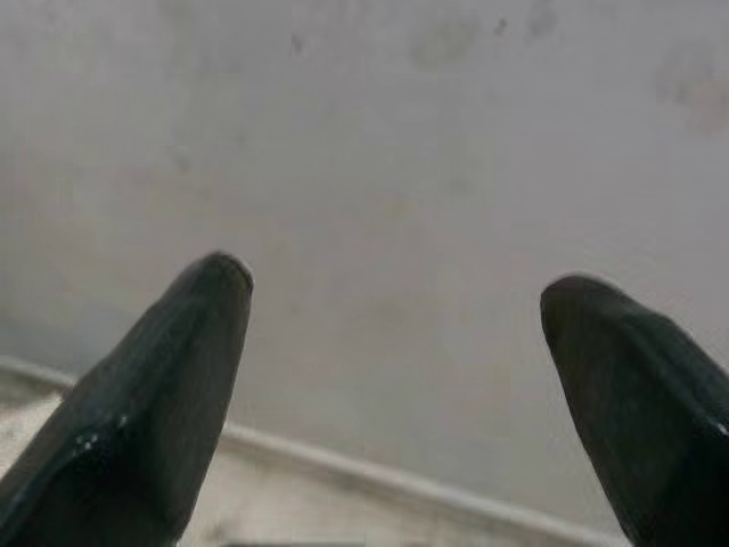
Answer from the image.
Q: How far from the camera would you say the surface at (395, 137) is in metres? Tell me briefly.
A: 0.529 meters.
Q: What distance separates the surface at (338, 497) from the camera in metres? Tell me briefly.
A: That's 0.918 meters.
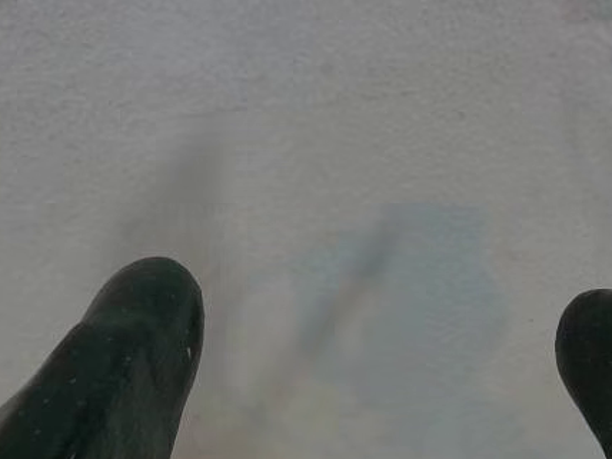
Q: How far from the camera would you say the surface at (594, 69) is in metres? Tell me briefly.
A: 0.266 meters.
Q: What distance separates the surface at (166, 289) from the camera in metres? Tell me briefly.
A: That's 0.093 meters.
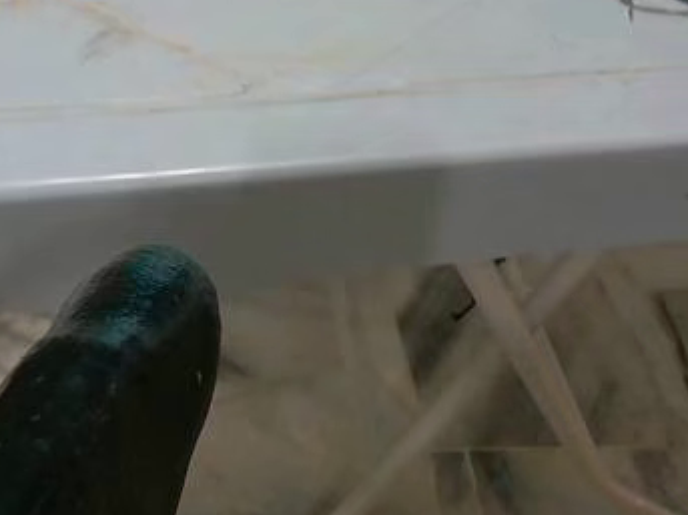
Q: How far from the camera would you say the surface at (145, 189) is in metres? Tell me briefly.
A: 0.208 meters.
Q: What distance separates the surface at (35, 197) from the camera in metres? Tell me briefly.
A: That's 0.207 meters.
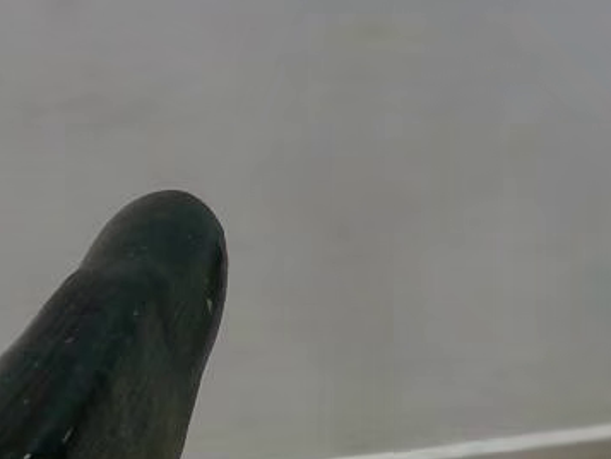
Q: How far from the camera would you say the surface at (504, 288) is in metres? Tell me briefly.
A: 0.748 meters.
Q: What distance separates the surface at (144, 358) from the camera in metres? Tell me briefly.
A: That's 0.073 meters.
